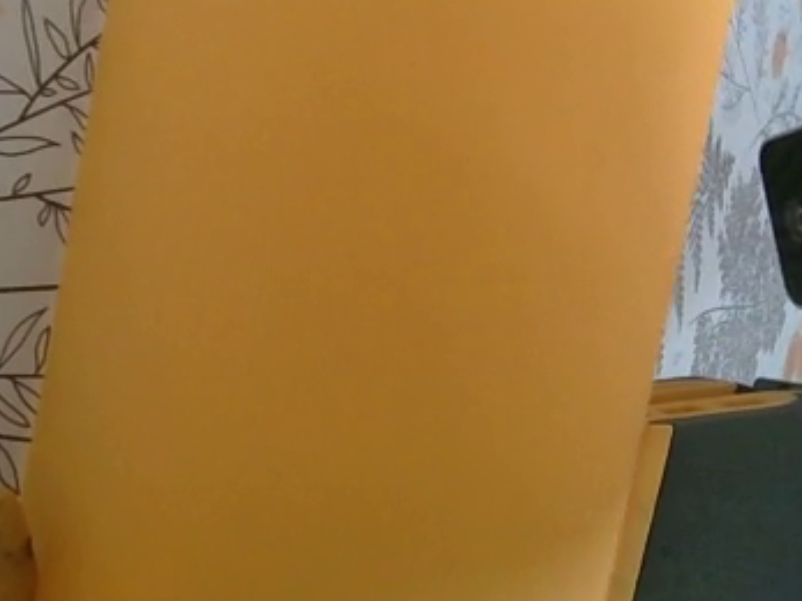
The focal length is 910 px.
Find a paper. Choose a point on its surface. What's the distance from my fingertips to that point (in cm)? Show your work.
Where the fingertips would meet: pixel (440, 531), depth ≈ 9.3 cm
Paper: pixel (410, 86), depth ≈ 8.3 cm
Forward = object depth - fingertip depth = 8.3 - 9.3 = -1.0 cm
Right of the fingertips ≈ -0.3 cm
Down from the fingertips ≈ -4.4 cm
Distance = √(forward² + right² + down²) = √((-1.0)² + (-0.3)² + (-4.4)²) = 4.5 cm
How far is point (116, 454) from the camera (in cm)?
8.9
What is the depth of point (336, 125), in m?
0.083
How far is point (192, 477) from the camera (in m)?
0.086
